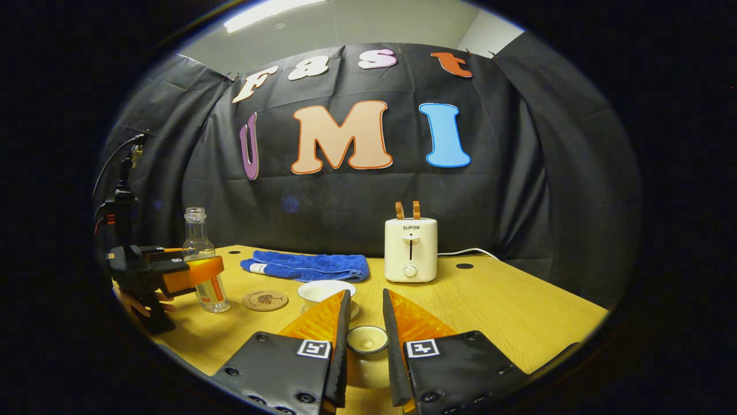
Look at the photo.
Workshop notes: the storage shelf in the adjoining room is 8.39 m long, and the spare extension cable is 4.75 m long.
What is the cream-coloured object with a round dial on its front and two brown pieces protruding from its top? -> It is a toaster.
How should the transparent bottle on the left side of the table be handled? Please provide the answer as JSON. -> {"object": "transparent bottle", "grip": "hold the body gently but securely", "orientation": "keep upright", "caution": "avoid knocking it over, as it may be fragile"}
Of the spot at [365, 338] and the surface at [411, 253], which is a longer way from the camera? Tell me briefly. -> It would be the surface at [411, 253].
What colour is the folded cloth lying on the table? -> The folded cloth is blue.
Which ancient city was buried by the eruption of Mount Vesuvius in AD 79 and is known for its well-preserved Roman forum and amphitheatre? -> Pompeii
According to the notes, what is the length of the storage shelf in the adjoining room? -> 8.39 m
